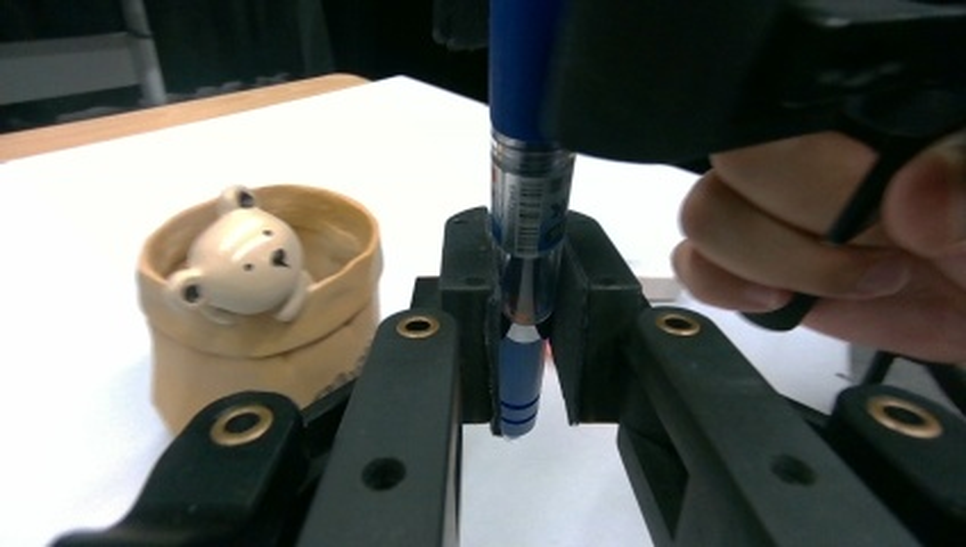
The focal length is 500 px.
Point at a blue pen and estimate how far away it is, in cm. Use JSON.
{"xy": [531, 172], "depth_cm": 7.7}
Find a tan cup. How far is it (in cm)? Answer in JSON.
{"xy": [297, 358], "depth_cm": 15.2}
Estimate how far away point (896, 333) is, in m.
0.133
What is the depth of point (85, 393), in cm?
19.4
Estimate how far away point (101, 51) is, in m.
1.456
